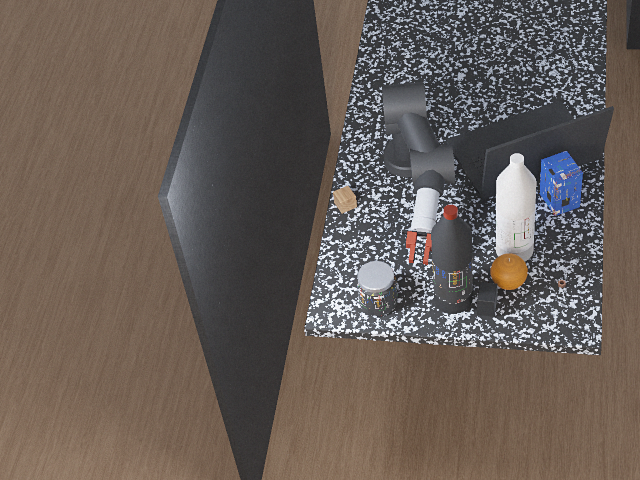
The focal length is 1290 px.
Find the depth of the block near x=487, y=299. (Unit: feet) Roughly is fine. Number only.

9

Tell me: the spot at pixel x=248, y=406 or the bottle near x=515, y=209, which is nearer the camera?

bottle near x=515, y=209

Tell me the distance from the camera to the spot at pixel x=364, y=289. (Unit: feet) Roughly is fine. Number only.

9

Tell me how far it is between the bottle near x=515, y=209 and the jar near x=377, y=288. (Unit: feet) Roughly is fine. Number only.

1

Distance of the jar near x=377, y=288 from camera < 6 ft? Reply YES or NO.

NO

